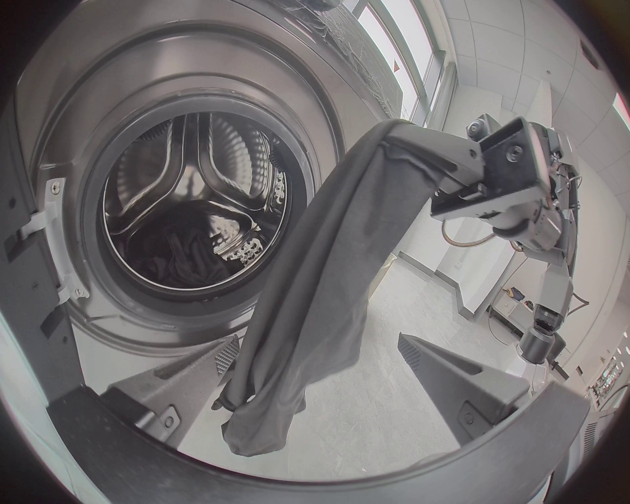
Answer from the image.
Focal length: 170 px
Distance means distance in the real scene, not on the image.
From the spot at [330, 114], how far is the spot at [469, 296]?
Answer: About 2179 millimetres.
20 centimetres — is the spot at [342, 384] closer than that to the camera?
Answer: No.
